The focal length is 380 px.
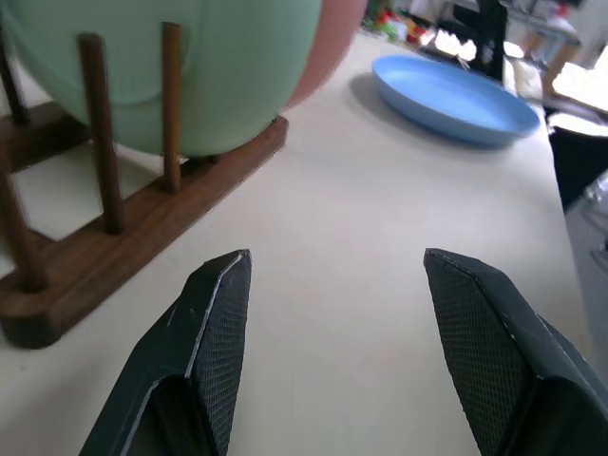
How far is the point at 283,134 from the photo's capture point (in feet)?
0.916

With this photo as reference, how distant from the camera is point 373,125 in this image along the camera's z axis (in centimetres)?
35.9

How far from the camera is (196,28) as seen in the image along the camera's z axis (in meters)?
0.144

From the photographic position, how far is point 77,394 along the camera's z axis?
0.128 meters

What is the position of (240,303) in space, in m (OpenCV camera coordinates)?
(-0.016, 0.018, 0.093)

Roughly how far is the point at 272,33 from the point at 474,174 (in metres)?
0.249

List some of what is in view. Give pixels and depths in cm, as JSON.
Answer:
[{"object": "rack", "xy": [143, 238], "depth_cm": 16.9}]

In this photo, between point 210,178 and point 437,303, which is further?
point 210,178

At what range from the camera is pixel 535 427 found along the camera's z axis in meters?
0.061

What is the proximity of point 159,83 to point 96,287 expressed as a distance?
91mm

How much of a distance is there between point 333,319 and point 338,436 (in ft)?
0.174

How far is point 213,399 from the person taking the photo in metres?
0.067

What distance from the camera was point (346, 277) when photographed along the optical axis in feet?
0.656

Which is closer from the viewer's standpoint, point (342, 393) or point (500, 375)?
point (500, 375)

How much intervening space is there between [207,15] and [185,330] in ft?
0.411

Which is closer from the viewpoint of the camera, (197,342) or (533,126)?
(197,342)

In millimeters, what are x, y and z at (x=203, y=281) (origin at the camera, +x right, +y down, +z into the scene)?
(-21, 11, 78)

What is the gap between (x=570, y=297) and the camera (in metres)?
0.234
